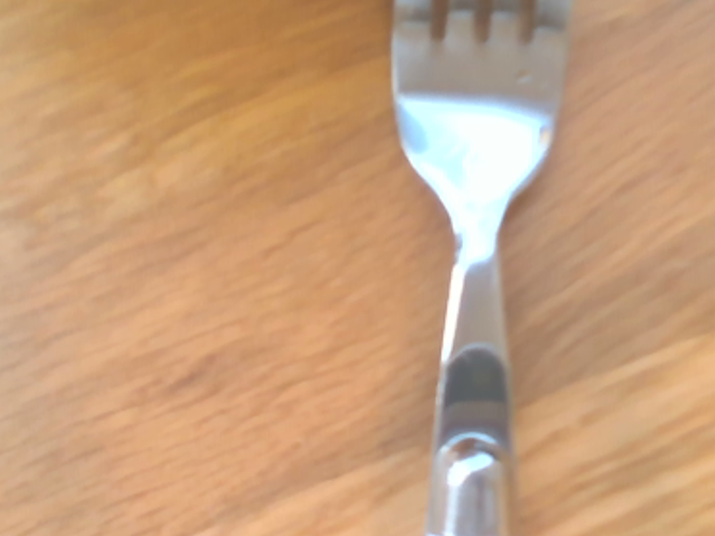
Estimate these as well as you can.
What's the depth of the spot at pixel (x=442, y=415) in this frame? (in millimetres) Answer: 189 millimetres
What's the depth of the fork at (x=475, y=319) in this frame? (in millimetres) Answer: 193 millimetres
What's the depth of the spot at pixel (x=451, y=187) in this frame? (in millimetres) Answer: 197 millimetres
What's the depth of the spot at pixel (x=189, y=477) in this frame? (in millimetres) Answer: 197 millimetres
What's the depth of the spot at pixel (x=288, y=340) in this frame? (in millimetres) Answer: 200 millimetres
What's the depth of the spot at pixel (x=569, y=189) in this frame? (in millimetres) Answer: 204 millimetres
